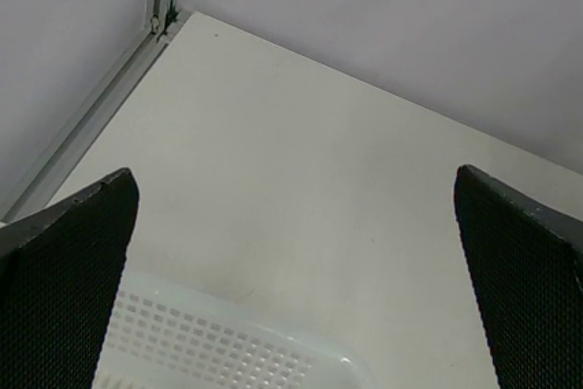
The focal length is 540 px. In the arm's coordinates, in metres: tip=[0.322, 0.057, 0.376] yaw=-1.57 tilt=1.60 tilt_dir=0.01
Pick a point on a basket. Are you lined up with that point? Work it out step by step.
Basket: pixel (193, 367)
Going straight down, the gripper lands: below the image
Offset right in the image: about -0.001 m
Offset up in the image: about 0.046 m
Image right, in the arm's axes = (cos(yaw), sin(yaw)) = (cos(-1.57), sin(-1.57)) = (0.001, -1.000)
Image up, in the arm's axes = (-sin(yaw), cos(yaw)) = (1.000, 0.001)
Move = offset right * image right + offset up * image up = -0.001 * (0.001, -1.000) + 0.046 * (1.000, 0.001) = (0.046, 0.001) m
Goal = tip + move = (0.322, 0.057) + (0.046, 0.001) = (0.368, 0.058) m
Length of the move = sqrt(0.046^2 + 0.001^2) = 0.046 m
Lined up (within 0.02 m)? 0.046 >= 0.02, so no
